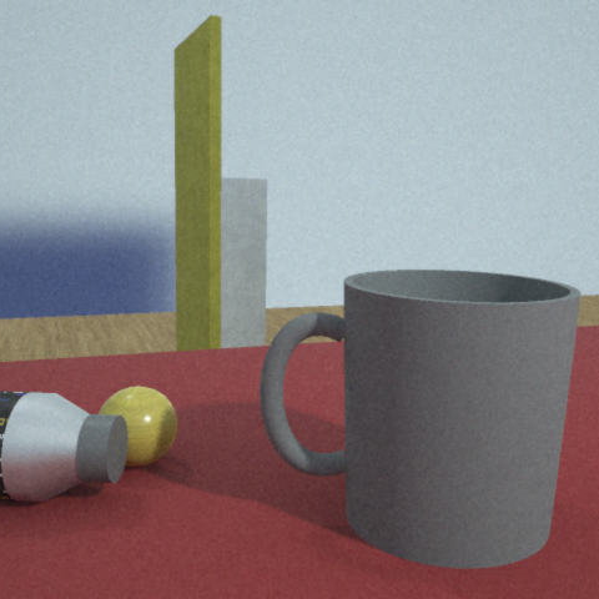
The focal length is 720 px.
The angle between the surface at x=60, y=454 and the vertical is 9°.
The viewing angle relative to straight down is 80°.
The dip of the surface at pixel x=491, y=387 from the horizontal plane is 88°.
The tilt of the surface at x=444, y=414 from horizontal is 88°.
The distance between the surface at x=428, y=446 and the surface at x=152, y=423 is 14.8cm.
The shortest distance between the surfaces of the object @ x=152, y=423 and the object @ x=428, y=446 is 7.2cm.
